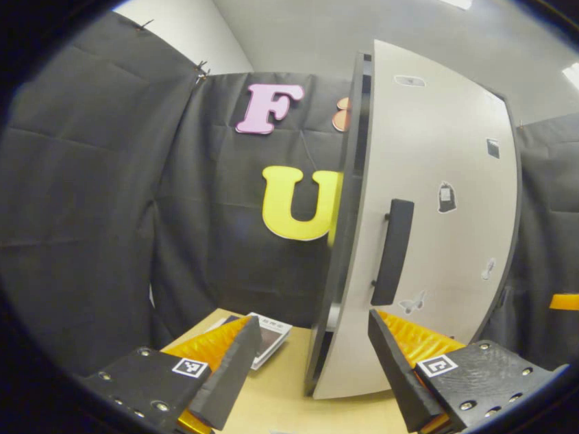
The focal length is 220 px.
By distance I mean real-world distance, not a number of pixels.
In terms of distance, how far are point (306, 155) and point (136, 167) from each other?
2.545 ft

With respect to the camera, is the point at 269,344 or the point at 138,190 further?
the point at 138,190

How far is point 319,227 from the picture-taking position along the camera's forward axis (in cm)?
85.3

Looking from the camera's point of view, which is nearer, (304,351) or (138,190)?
(304,351)

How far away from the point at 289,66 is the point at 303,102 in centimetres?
204.7

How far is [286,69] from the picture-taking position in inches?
90.75

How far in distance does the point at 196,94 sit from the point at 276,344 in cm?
137.9

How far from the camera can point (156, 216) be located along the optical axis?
0.90m

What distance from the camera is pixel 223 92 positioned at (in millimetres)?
978

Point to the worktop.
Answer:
(294, 400)

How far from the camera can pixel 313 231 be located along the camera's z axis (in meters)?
0.85

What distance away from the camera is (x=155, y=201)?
35.65 inches

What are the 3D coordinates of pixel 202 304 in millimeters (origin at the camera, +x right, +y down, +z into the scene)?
(-430, 480, 922)

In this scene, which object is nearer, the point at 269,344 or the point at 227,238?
the point at 269,344

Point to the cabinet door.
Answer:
(438, 235)

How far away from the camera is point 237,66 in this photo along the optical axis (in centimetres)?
198.2

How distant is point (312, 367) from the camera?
36.7 cm

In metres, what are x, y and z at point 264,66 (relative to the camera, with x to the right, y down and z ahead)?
(-0.412, -2.324, 2.319)

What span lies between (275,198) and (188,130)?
0.61 metres
